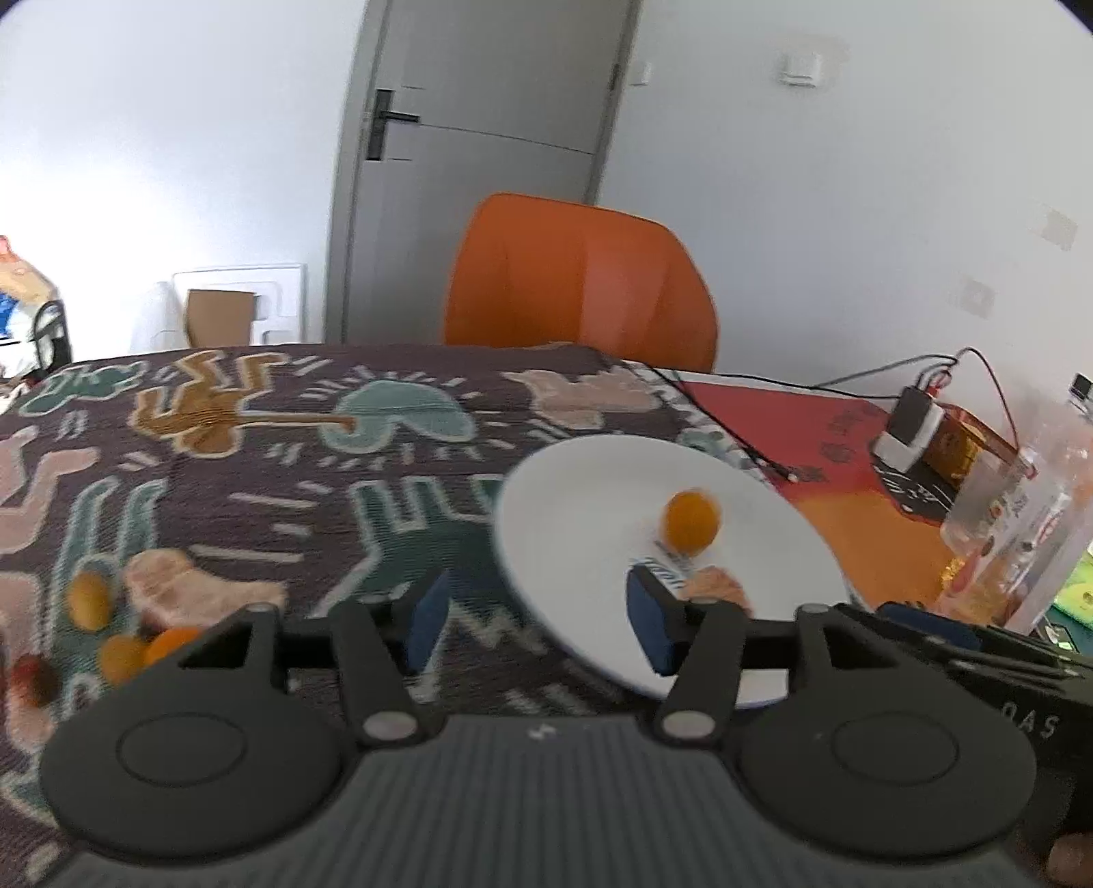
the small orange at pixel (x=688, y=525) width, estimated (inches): 1.3
